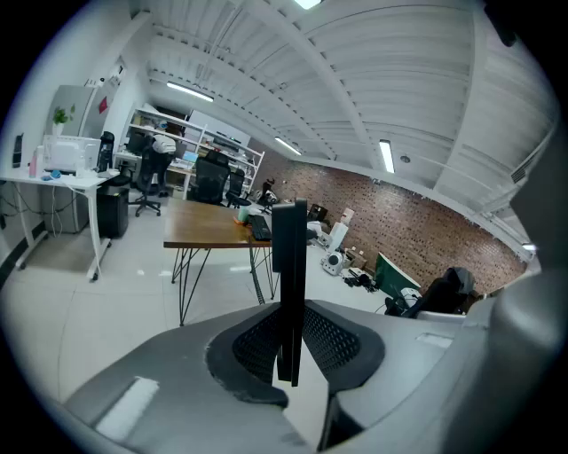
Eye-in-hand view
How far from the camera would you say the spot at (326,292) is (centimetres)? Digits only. 163.6
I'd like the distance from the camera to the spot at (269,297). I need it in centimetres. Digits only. 123.7
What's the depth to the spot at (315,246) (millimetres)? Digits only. 3208
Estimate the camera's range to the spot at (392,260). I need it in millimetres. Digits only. 2512
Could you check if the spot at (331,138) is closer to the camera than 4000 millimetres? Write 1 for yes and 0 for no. 1
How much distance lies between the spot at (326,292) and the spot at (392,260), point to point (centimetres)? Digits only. 208.2
